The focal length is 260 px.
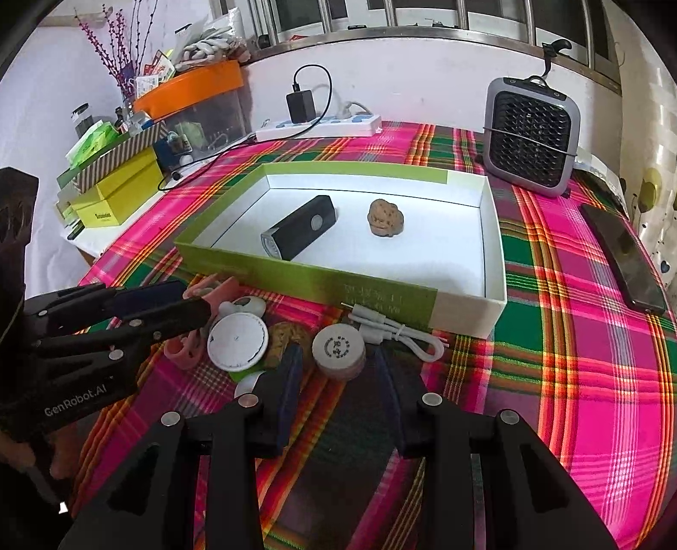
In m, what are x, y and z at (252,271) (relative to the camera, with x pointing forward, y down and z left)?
(0.172, -0.003, 0.058)

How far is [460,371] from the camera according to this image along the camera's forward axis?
12.7cm

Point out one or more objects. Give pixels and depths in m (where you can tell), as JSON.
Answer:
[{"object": "dark phone", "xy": [624, 257]}, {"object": "grey mini fan", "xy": [532, 137], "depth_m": 0.204}, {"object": "green-and-white box", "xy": [305, 275], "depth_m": 0.152}, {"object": "black charger", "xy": [301, 107], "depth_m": 0.438}, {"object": "round grey-white puck", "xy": [339, 349], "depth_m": 0.129}, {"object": "pink clip holder", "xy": [185, 350], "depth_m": 0.140}]

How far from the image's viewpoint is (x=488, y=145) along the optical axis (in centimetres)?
25.1

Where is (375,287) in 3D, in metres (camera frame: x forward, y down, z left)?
(0.137, 0.007, -0.019)

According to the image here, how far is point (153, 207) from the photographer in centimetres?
36.6

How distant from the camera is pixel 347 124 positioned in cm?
41.2

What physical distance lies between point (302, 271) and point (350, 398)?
0.248 ft

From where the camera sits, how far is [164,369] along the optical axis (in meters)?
0.149

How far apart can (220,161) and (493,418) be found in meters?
0.549

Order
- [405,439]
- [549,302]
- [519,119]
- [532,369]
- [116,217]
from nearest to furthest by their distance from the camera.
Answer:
1. [405,439]
2. [532,369]
3. [549,302]
4. [519,119]
5. [116,217]

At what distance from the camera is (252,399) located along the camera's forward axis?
0.249 ft

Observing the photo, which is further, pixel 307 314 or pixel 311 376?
pixel 307 314

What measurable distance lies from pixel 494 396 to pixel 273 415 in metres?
0.114

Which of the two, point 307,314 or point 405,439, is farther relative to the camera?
point 307,314

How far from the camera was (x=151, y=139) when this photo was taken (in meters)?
0.369

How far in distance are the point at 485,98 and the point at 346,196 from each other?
0.398 m

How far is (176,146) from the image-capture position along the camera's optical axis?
0.497 metres
